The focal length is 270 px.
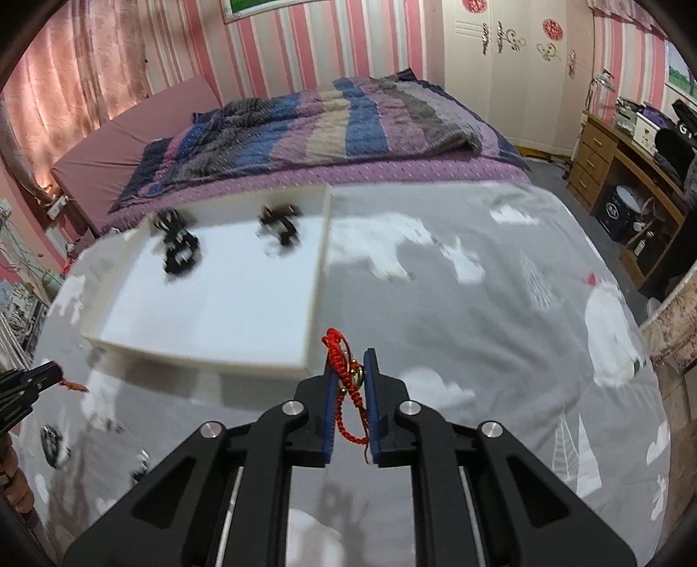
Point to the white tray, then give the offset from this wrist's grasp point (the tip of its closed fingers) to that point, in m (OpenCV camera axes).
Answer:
(316,279), offset (-0.031, -0.043, 0.112)

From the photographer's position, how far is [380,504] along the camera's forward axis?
0.146m

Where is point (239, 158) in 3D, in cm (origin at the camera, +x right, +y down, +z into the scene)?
(-48.6, -56.4, 102.3)

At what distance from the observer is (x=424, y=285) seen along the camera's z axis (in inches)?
10.12

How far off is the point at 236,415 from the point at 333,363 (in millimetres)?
153

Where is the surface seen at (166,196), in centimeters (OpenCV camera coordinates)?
(-90.0, -44.1, 104.6)

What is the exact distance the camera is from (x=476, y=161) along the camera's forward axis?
34.86 inches

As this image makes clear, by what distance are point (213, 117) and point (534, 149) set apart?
110.94 inches

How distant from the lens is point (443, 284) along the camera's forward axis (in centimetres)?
25.4

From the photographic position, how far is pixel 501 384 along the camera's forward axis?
0.619 feet

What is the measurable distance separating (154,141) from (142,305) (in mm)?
1733

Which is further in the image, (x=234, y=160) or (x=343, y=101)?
(x=343, y=101)

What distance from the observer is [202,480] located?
0.134ft

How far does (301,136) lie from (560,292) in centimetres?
117.8

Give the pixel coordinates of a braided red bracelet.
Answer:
(344, 384)

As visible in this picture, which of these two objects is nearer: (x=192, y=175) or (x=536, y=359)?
(x=536, y=359)

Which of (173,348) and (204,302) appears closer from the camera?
(173,348)

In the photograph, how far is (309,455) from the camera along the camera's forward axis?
60mm

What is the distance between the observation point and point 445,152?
2.992ft
